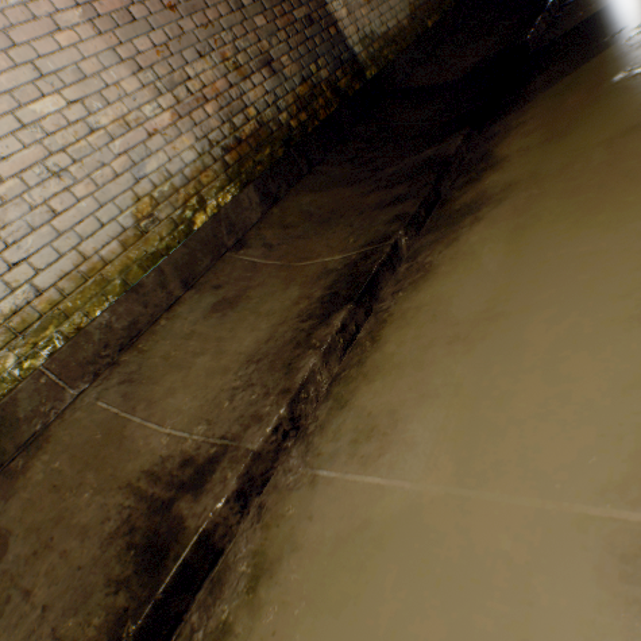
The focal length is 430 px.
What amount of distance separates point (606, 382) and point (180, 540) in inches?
51.4

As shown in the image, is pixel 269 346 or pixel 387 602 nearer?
pixel 387 602

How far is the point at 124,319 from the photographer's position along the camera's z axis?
266 cm

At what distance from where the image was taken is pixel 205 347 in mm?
2404

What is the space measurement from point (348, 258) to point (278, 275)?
0.52 metres

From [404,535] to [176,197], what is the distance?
2774 millimetres

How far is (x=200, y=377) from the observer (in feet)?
7.33

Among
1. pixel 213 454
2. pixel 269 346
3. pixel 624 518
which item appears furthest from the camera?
pixel 269 346

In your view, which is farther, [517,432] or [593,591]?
[517,432]

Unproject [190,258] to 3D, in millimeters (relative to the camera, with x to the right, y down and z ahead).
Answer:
(-867, -420, 2988)

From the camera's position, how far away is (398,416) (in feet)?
4.46

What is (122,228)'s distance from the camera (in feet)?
9.31

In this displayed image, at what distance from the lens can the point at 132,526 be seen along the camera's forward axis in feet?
5.31

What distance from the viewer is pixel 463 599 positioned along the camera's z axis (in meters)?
0.83

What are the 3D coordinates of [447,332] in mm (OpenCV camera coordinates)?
(460, 44, 1528)

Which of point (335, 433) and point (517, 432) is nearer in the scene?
point (517, 432)

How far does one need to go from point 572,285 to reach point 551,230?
397 mm

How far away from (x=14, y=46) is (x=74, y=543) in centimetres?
271

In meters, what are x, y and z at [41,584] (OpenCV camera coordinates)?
(-1.00, 0.96, 1.64)

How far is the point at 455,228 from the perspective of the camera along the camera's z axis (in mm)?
2155

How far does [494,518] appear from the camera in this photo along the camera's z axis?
2.97 feet

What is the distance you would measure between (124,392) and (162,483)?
764 mm

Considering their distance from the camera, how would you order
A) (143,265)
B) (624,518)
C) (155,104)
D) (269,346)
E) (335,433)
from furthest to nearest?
(155,104) → (143,265) → (269,346) → (335,433) → (624,518)
